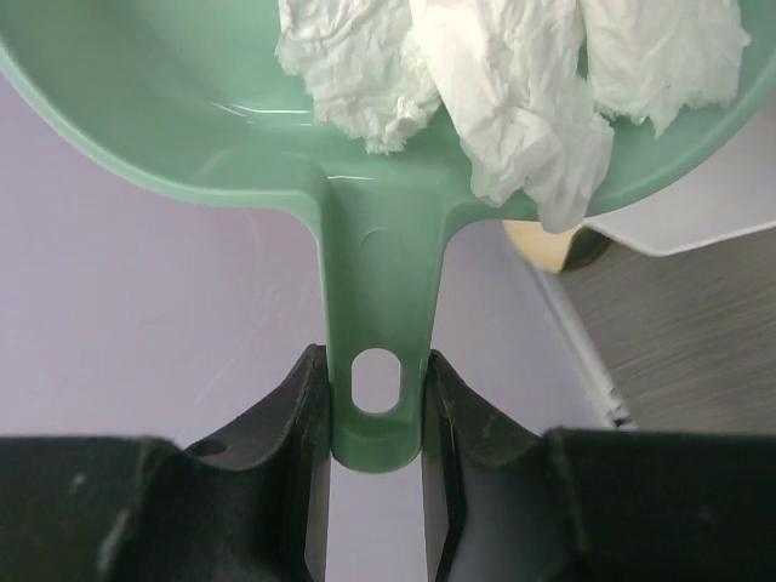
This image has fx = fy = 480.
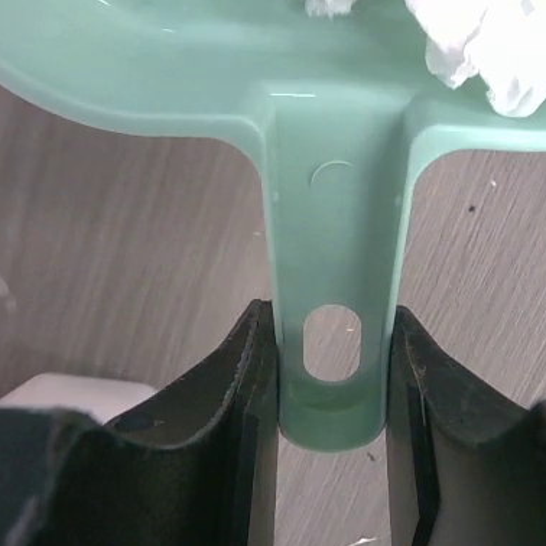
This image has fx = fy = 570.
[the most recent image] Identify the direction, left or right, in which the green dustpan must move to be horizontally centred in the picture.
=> right
